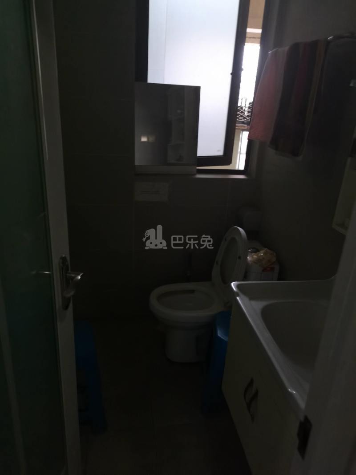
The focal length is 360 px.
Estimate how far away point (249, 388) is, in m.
1.153
